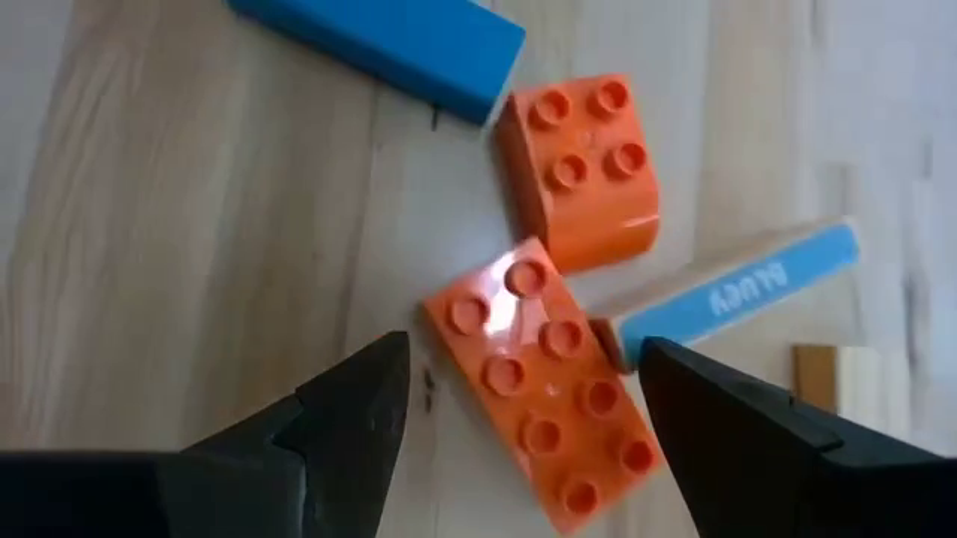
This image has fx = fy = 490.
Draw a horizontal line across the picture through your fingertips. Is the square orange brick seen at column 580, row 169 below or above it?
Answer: above
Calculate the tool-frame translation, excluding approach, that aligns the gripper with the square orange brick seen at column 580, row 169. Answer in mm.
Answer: right by 13 millimeters, then up by 38 millimeters
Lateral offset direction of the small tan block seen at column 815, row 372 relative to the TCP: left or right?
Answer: right
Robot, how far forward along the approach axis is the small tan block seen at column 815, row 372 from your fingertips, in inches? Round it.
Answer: 1 inch
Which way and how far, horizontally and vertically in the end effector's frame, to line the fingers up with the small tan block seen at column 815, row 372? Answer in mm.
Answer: right by 85 millimeters, then down by 20 millimeters
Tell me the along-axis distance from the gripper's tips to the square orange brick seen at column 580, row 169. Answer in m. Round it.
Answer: 0.02 meters
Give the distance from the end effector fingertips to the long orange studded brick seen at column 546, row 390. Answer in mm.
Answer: 9 millimeters
